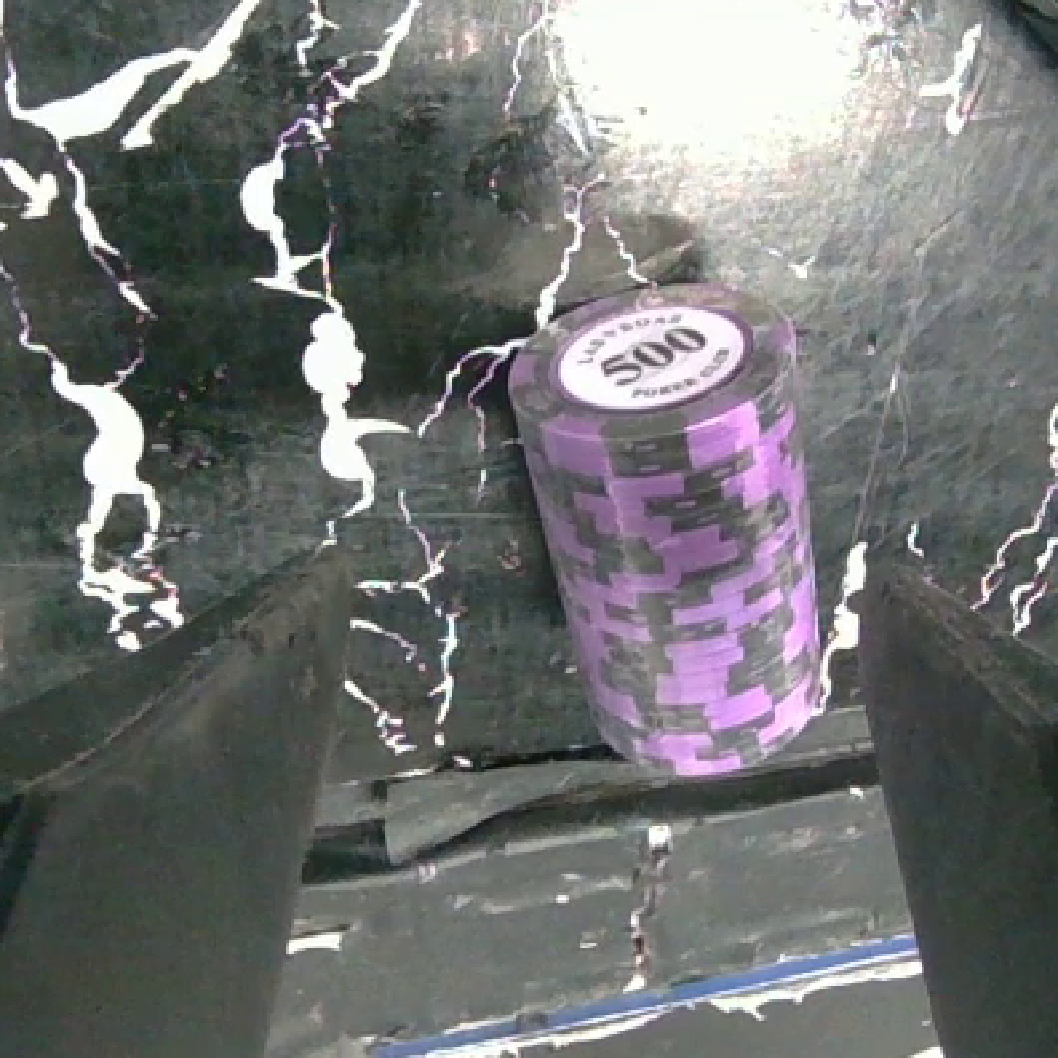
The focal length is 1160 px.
How much is the width of the purple chip roll (inches)? Number only. 1.5
What does the purple chip roll measure lengthwise (inches)? Number only. 3.0
